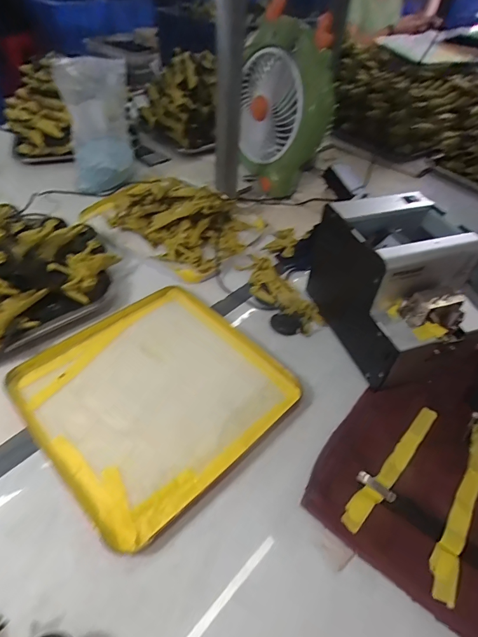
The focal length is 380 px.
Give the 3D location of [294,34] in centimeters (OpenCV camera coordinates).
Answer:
(8.7, -44.3, 58.8)

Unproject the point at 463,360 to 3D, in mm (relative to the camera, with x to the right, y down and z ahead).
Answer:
(241, 45, 406)

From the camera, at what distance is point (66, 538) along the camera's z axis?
0.31 meters

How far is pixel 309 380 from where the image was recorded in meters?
0.43

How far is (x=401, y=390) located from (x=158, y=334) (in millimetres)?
292

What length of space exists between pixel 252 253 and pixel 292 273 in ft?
0.23

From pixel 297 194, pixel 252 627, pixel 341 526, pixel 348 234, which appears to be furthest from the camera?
pixel 297 194

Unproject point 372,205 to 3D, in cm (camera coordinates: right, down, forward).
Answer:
(16.1, -13.7, 45.5)

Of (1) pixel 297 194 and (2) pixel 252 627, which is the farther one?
(1) pixel 297 194

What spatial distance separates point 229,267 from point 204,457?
0.29m

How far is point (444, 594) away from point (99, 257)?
501mm

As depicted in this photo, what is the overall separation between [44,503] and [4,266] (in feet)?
0.84

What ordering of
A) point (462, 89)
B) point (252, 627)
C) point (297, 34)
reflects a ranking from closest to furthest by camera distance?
point (252, 627) < point (297, 34) < point (462, 89)

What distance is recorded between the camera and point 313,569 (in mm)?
316

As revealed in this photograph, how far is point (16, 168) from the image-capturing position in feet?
2.42

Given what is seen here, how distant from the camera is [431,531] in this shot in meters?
0.33

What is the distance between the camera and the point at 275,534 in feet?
1.07

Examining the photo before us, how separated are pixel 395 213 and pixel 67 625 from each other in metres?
0.49

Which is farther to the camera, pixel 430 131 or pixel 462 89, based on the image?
pixel 462 89

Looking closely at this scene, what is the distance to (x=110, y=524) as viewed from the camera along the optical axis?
320 millimetres

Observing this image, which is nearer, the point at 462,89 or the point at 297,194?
the point at 297,194

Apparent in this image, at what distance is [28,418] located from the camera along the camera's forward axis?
0.38 m

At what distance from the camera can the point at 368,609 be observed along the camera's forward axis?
0.985 ft
